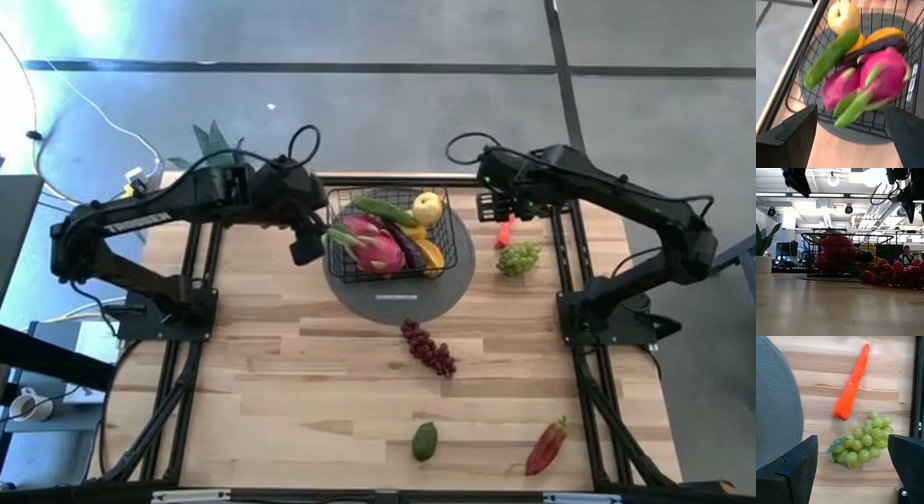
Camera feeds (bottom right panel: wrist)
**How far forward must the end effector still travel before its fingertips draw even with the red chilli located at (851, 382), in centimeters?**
20.1

